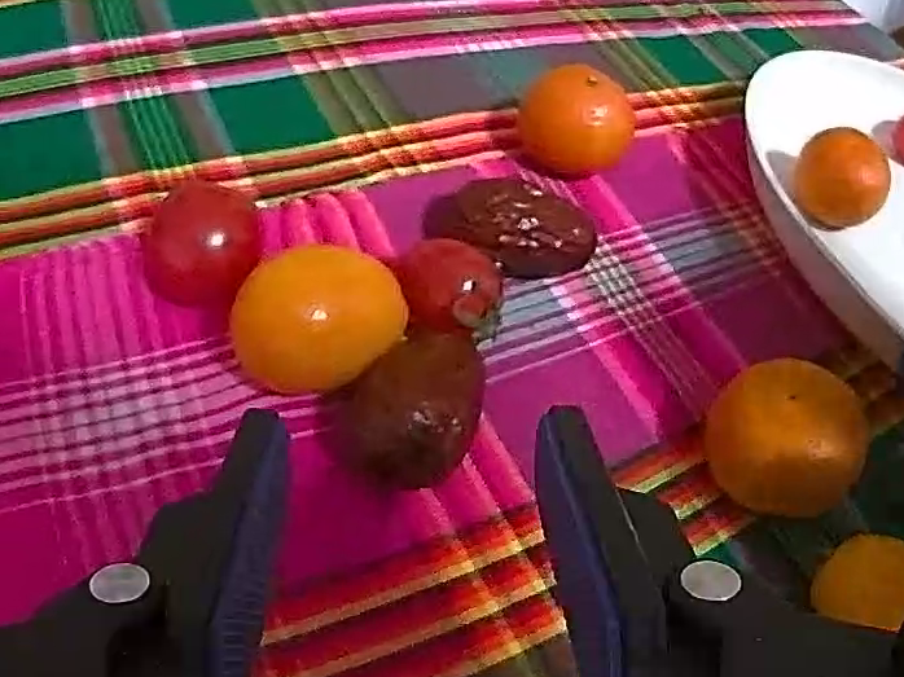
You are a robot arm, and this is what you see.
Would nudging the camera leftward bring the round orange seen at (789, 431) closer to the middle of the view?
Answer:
No
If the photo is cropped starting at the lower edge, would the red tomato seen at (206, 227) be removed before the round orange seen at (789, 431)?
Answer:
No
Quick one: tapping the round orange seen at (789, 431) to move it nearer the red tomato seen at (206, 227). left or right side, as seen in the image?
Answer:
Right
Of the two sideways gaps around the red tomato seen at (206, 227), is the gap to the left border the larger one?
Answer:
No
